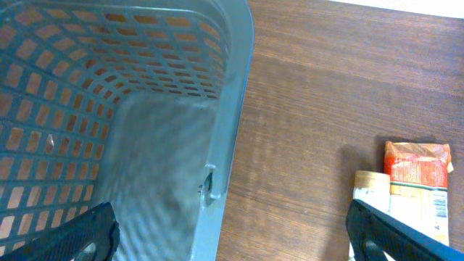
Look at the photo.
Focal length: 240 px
From the hand's current position, the long orange-and-tan snack packet at pixel x=415, y=180 is to the right.
